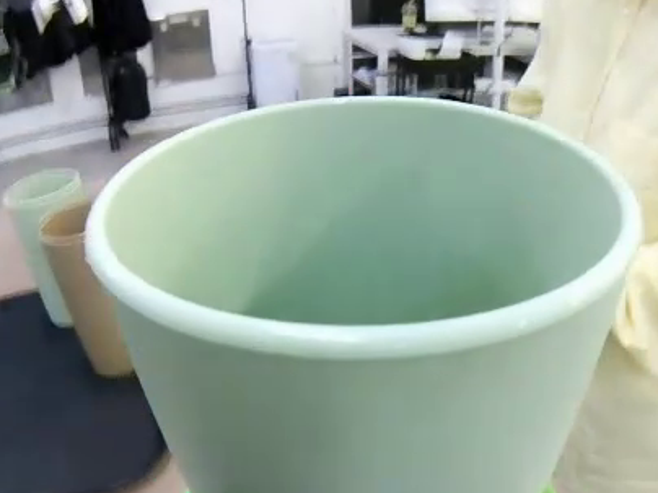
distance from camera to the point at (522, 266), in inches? 4.4
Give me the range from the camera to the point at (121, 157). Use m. 3.690
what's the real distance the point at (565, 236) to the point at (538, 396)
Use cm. 4.0
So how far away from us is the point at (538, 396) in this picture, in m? 0.068
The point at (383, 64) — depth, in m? 3.026
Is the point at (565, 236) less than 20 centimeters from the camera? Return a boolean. true
